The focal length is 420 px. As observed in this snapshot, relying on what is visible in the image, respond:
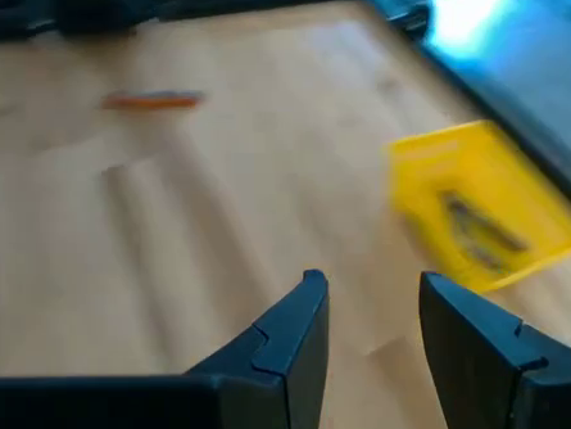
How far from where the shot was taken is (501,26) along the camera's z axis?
2417mm

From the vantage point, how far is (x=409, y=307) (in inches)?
12.85

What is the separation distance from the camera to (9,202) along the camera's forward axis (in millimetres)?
369

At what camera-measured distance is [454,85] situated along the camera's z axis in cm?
50.6

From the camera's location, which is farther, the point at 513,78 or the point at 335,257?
the point at 513,78

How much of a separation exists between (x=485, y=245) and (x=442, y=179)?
0.083m

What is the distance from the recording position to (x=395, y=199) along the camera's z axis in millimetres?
381

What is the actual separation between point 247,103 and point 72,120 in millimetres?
169

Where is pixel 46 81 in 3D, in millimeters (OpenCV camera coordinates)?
(-242, -136, 461)

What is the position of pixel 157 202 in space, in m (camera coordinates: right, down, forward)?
(-0.108, -0.010, 0.376)

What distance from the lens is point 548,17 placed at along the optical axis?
2528mm

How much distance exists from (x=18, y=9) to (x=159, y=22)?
0.472ft

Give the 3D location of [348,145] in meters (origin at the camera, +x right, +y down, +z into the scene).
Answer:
(0.067, -0.072, 0.434)

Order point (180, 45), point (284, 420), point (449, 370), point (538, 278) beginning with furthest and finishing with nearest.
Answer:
point (180, 45) > point (538, 278) > point (449, 370) > point (284, 420)

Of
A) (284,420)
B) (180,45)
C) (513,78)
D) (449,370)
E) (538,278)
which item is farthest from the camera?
(513,78)

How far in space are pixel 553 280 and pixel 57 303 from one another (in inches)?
15.91

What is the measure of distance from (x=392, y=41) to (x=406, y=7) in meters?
0.068

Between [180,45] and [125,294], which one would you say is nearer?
[125,294]

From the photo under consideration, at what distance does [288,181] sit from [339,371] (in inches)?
7.14

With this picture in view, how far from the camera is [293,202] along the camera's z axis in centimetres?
38.5

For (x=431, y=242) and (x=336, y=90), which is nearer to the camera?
(x=431, y=242)

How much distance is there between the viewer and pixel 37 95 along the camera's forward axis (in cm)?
44.7

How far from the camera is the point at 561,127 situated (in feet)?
6.153
